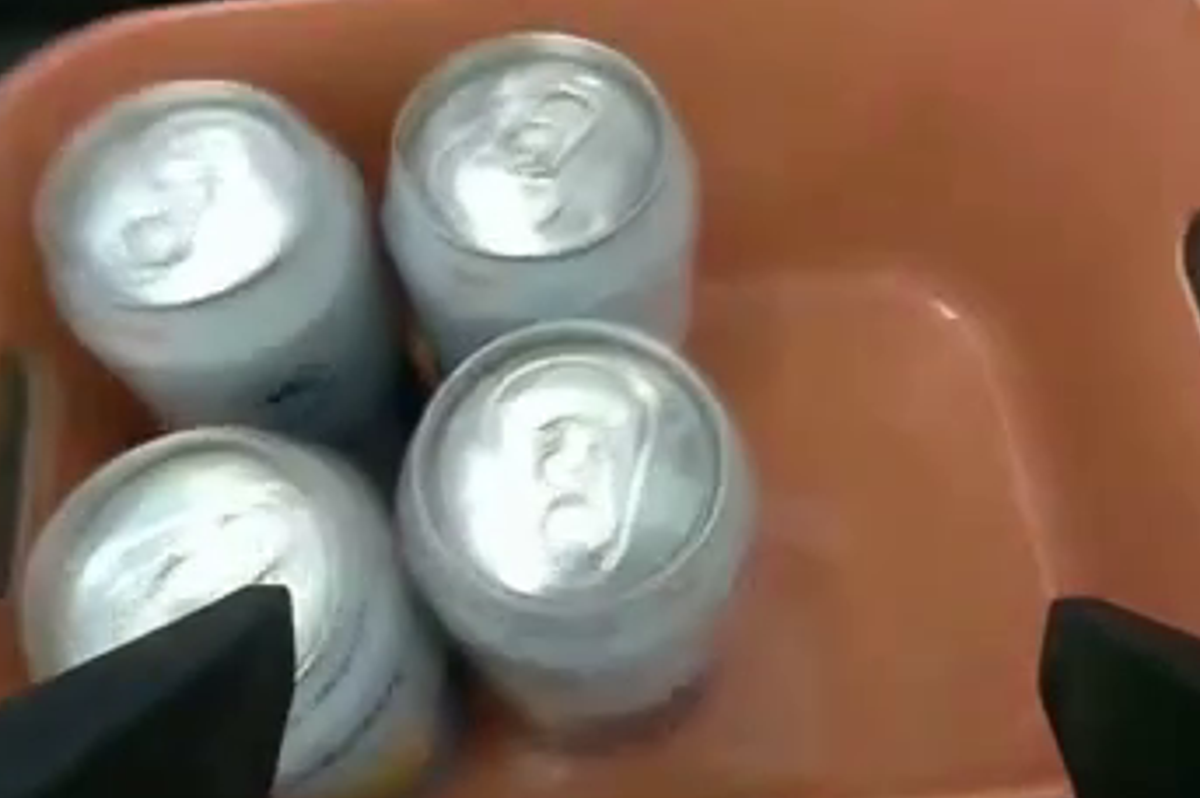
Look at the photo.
1. How wide do my fingers need to spread to hold the silver can at <540, 211> (centimeters)? No need to be exact. Tell me briefly.
Close to 6 cm.
2. The silver-white can at <579, 481> width (centimeters)? No need to be exact. Tell me briefly.
Roughly 7 cm.
3. How far apart, point to point, are the silver can at <540, 211> and the silver-white can at <579, 481> (centimeters)? No need to be exact. Tell me briefly.
Just about 5 cm.
